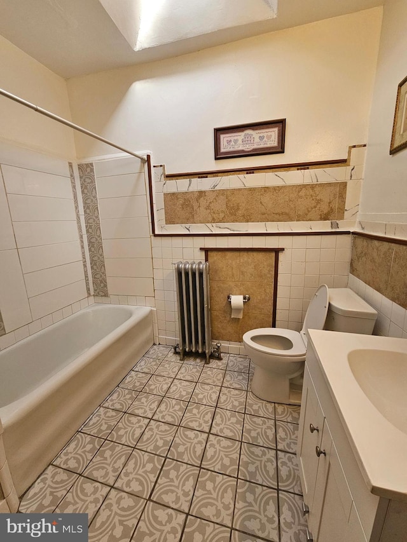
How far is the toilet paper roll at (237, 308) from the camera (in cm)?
186.7
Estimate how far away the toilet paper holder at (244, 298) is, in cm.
191.6
